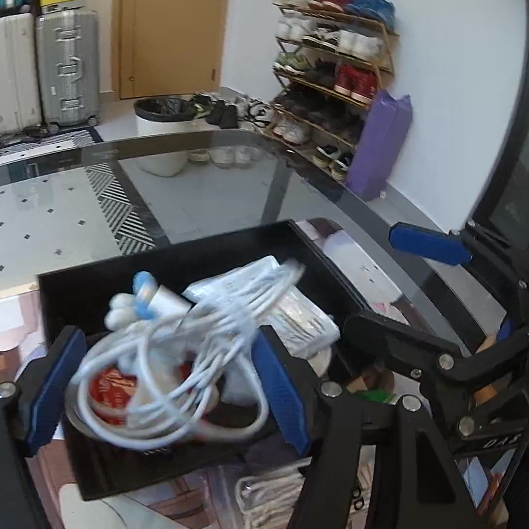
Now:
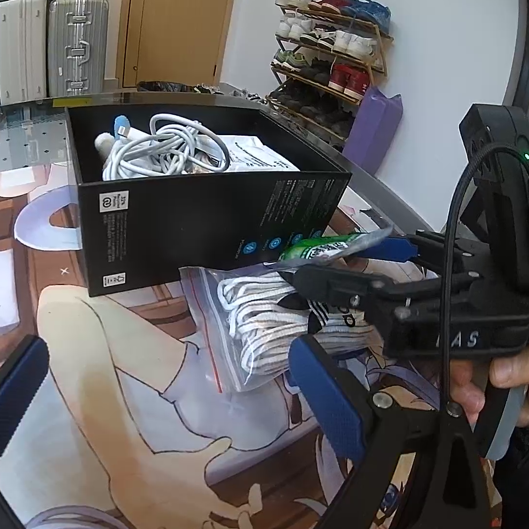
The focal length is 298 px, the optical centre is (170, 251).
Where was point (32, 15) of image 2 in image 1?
[18, 34]
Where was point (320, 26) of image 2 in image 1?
[322, 26]
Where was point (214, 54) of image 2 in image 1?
[212, 58]
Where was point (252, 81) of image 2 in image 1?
[254, 84]
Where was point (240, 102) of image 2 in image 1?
[250, 137]
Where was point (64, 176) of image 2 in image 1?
hidden
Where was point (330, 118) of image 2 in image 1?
[338, 124]
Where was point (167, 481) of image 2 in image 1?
out of view
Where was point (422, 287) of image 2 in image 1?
moved
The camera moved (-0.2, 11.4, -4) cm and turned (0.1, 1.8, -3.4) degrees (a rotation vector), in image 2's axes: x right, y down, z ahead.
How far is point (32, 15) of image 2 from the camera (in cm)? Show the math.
Match in image 1: (18, 34)
Lens distortion: too large to triangulate
Estimated depth ≈ 109.5 cm
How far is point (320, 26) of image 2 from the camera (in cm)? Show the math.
Match in image 1: (322, 26)
Lens distortion: too large to triangulate
Estimated depth ≈ 113.5 cm
